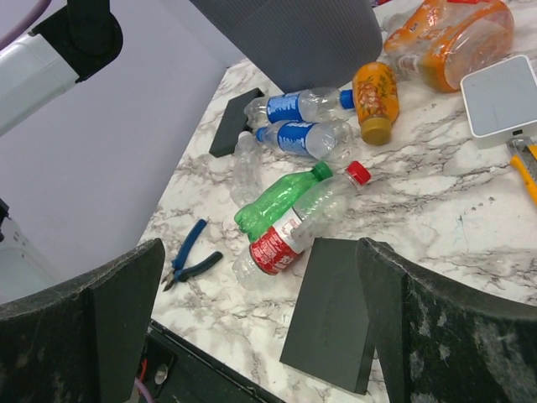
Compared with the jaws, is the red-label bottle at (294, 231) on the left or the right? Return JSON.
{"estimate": "right"}
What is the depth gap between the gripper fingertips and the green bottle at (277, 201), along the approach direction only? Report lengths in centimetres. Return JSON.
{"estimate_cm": 22.9}
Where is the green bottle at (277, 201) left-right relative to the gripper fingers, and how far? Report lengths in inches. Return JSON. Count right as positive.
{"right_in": 0.6}
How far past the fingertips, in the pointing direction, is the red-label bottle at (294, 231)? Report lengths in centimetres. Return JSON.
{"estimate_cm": 16.2}
